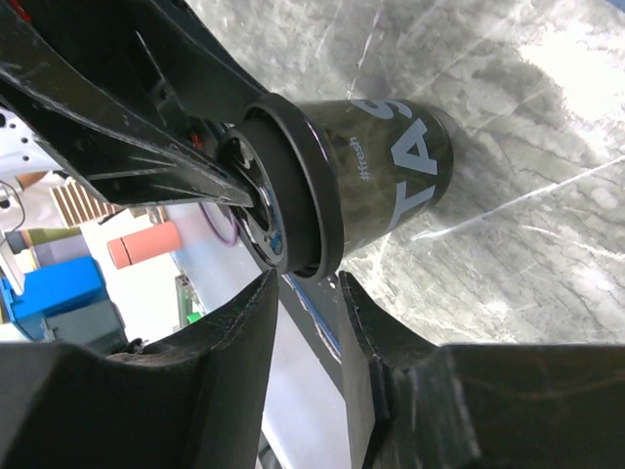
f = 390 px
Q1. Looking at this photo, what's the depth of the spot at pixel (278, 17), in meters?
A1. Somewhere near 0.295 meters.

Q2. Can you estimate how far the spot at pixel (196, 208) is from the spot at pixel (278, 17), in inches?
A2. It's about 15.6 inches.

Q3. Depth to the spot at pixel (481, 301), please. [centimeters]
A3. It's roughly 22.6 centimeters from the lens.

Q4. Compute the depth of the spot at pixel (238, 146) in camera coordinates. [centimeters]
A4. Looks like 16.9 centimeters.

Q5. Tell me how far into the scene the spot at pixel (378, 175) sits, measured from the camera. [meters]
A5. That's 0.164 meters.

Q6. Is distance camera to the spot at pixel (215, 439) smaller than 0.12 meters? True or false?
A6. true

